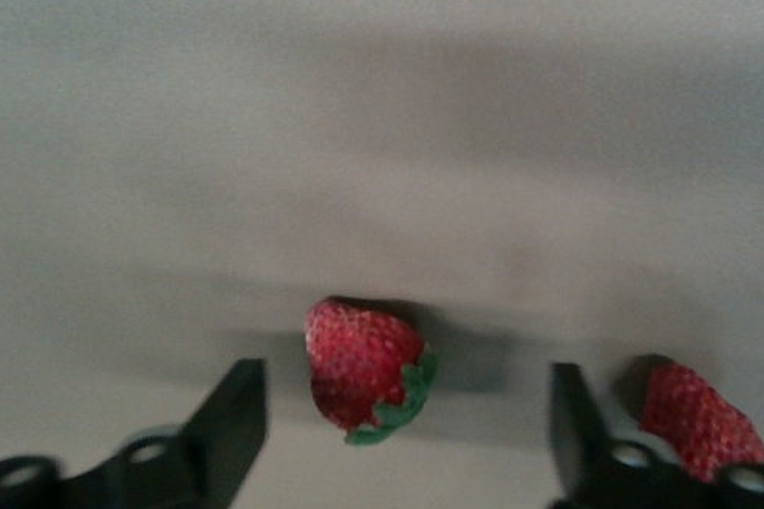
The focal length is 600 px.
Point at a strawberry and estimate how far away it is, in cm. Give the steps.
Location: (375, 365)
Edges: (311, 308), (410, 419)
Size in the image = √((410 − 311)² + (419 − 308)²) = 149 px
Actual size ≈ 3.9 cm
Distance from the camera = focal length × actual size / size in the image = 600 × 3.9 / 149 = 15.7 cm
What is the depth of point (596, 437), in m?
0.12
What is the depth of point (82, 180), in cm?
15.4
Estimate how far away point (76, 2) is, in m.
0.14
